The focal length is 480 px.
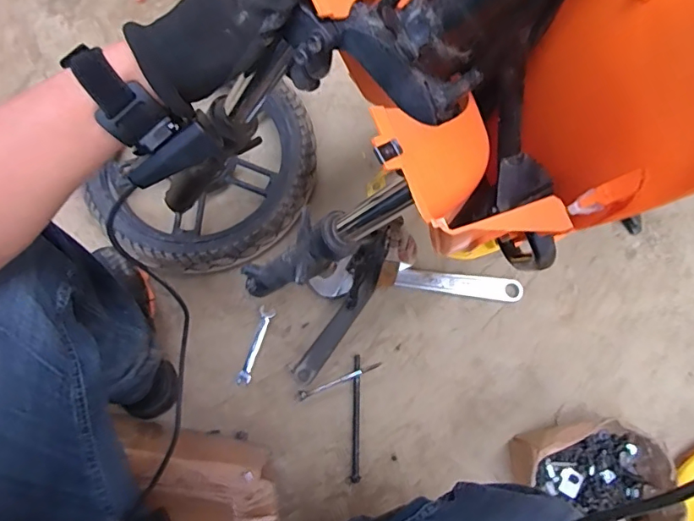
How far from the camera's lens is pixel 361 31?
30.8 cm

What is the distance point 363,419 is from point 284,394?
130mm

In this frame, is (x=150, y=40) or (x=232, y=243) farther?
(x=232, y=243)

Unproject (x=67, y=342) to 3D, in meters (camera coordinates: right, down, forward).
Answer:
(-0.227, 0.066, 0.393)

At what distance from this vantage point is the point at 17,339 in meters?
0.358

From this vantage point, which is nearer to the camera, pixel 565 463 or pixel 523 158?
pixel 523 158

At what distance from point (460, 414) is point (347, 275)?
0.284 metres

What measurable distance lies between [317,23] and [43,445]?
374 mm

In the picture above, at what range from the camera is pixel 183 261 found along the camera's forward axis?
0.747 meters

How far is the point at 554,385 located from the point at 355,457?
33.8 centimetres

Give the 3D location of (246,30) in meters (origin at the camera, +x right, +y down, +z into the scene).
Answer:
(-0.060, -0.136, 0.288)

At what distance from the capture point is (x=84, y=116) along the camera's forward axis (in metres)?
0.296

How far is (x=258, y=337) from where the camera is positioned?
0.791 meters

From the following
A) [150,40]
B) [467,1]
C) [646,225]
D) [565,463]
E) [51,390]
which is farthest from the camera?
[646,225]

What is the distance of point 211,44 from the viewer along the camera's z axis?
0.965 ft

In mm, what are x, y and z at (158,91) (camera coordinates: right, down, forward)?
(-120, -107, 307)

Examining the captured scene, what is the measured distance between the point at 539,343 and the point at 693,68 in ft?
1.928

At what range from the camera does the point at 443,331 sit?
795 mm

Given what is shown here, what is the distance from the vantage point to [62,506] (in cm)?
38.7

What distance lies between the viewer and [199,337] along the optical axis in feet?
2.598

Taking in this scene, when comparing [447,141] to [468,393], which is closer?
[447,141]

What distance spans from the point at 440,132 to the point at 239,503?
1.470 ft

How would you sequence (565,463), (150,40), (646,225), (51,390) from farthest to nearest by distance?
(646,225), (565,463), (51,390), (150,40)
